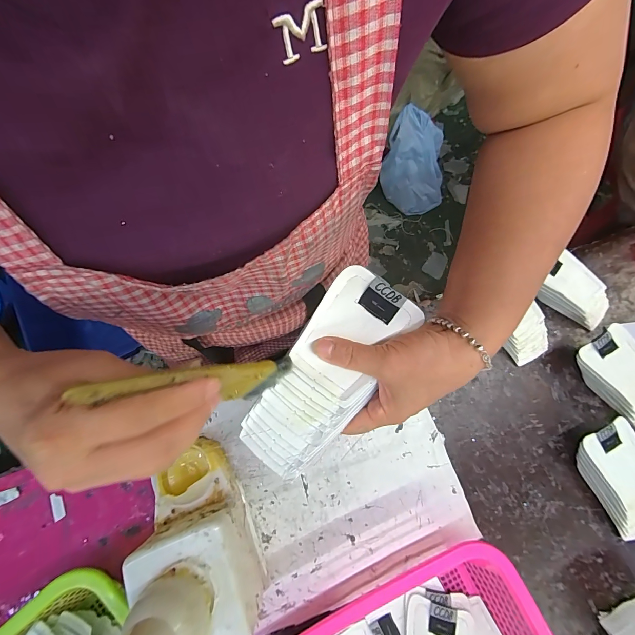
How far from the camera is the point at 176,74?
5.61 inches

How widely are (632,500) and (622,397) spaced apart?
140mm

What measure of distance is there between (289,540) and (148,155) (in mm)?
474

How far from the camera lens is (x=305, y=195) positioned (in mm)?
200

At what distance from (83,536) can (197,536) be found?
0.845 feet

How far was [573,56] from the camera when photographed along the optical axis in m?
0.20

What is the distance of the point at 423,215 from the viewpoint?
1425 mm

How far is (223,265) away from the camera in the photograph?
219 mm

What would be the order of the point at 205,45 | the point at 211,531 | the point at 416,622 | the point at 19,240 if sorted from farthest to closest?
the point at 416,622
the point at 211,531
the point at 19,240
the point at 205,45

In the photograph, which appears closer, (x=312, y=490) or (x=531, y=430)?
(x=312, y=490)

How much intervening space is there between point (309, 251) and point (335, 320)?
2.79 inches

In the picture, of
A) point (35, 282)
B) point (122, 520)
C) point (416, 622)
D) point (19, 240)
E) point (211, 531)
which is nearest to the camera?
point (19, 240)

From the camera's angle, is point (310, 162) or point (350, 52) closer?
point (350, 52)

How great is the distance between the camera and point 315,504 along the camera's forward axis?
0.45 m

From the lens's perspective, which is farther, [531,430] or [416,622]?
[531,430]

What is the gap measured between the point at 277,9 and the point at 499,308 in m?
0.21

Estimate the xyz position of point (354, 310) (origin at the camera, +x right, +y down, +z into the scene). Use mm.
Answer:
(33, -6, 283)

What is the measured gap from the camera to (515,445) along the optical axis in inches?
19.71

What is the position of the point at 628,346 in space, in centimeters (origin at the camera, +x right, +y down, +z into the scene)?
(48.0, 4.5, 49.9)

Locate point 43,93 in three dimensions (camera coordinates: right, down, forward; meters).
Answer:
(-0.115, -0.094, 0.135)

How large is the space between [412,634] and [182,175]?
1.889 ft

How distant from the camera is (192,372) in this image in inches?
7.50

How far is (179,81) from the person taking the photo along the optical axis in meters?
0.14
